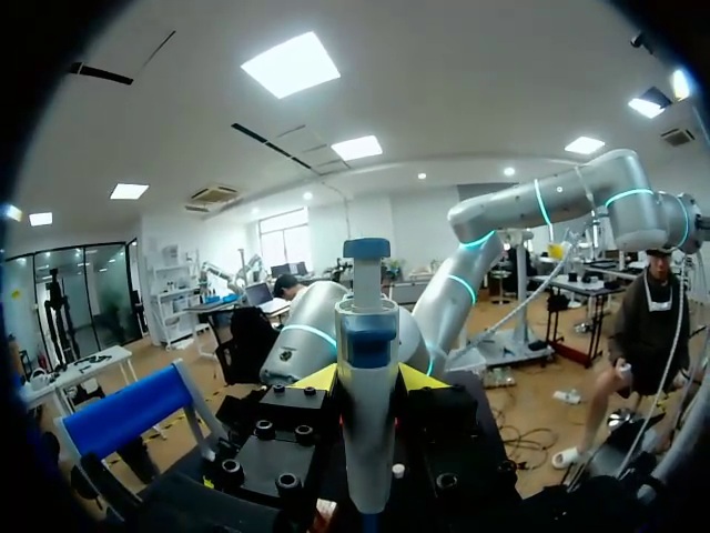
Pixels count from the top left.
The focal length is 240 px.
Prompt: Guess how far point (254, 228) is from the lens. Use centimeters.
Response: roughly 562.7 cm

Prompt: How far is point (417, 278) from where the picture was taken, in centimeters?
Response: roughly 350.6 cm

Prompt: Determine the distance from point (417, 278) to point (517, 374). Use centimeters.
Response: roughly 212.5 cm

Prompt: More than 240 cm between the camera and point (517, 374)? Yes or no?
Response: no

